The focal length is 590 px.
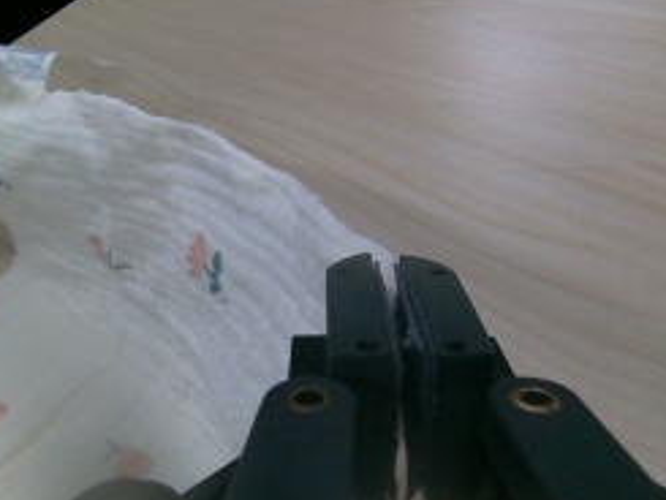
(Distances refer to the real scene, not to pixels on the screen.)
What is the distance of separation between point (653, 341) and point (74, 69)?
0.43 m

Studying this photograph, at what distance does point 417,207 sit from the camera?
0.26 m

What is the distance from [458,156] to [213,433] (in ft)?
0.52

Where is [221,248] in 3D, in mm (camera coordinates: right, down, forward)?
(-34, 0, 179)

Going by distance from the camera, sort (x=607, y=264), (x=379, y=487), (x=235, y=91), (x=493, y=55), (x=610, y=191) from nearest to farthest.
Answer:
(x=379, y=487), (x=607, y=264), (x=610, y=191), (x=493, y=55), (x=235, y=91)

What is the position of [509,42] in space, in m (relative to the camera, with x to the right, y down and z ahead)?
(0.093, -0.109, 0.313)

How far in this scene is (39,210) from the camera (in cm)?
25.8

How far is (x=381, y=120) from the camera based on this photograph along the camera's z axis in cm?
30.2

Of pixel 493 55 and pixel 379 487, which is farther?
pixel 493 55

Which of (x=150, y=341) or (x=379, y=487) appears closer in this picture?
(x=379, y=487)

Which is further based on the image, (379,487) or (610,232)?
(610,232)

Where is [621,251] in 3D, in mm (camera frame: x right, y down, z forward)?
(104, 1, 213)

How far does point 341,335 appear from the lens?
81 mm

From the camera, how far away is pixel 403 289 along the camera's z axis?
0.10m

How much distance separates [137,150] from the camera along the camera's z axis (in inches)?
8.03

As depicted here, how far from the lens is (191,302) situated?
0.691 ft

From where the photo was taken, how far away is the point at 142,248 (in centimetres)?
22.4

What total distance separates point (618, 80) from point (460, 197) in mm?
95

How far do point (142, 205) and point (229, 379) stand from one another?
6.9 cm

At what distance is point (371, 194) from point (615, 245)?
10.4 cm

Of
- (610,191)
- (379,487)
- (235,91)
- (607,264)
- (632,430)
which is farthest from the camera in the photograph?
(235,91)

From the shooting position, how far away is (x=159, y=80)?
15.80 inches

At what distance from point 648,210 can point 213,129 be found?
23.0cm
